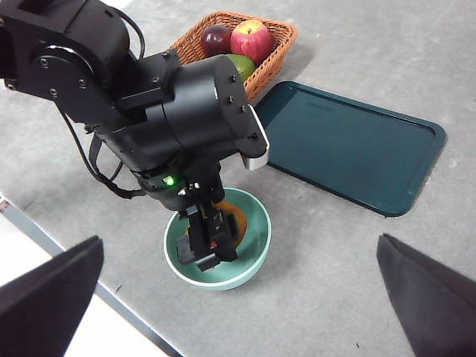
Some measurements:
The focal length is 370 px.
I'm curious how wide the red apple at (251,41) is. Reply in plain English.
The real-world width of the red apple at (251,41) is close to 71 millimeters.
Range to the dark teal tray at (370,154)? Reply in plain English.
From where the picture was taken, the dark teal tray at (370,154) is about 502 millimeters away.
